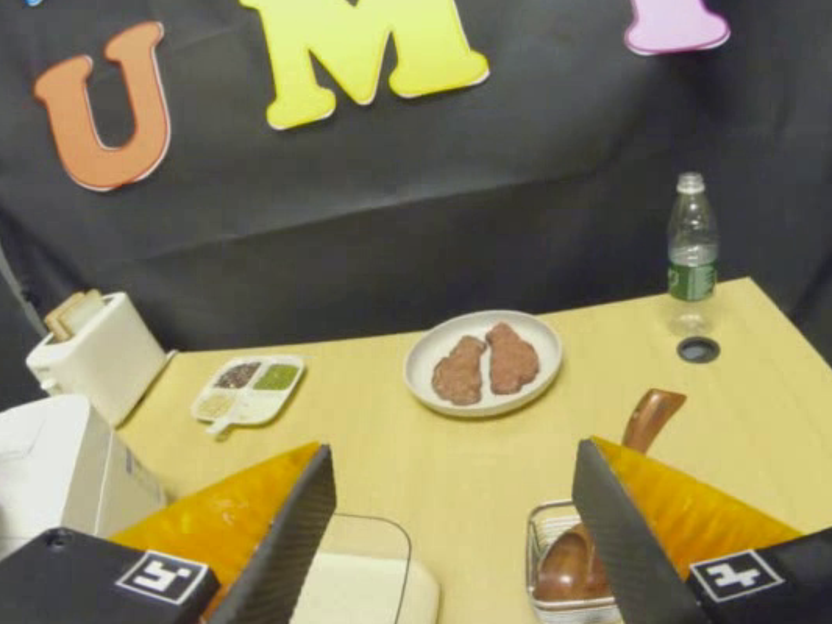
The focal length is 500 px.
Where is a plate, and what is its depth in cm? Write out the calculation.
Position in the image: (470, 326)
Opposite edges: (405, 364), (561, 364)
Size in pixels = 561 − 405 = 156 px
True size ≈ 20.4 cm
Depth = focal length × true size / size in pixels = 500 × 20.4 / 156 = 65.4 cm
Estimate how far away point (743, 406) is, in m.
0.449
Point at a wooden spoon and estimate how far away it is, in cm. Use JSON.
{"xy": [567, 571], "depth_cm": 25.8}
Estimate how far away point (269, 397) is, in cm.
64.4
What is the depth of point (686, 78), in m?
0.688
